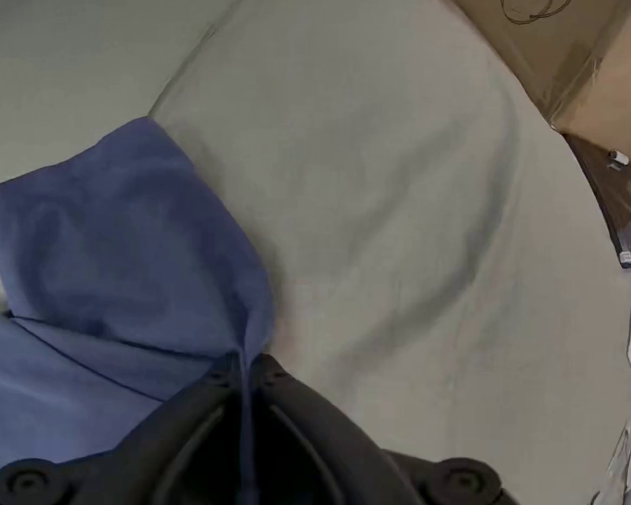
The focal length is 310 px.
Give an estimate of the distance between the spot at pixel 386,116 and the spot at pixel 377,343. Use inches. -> The distance is about 6.1 inches.
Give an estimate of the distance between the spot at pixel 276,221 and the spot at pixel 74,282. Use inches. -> The distance is about 4.6 inches.
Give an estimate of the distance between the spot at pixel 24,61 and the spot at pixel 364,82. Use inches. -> The distance is about 13.8 inches.
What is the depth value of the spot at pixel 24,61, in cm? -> The spot at pixel 24,61 sits about 17.7 centimeters away.
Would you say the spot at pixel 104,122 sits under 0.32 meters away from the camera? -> Yes
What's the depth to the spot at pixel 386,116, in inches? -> Somewhere near 8.2 inches.
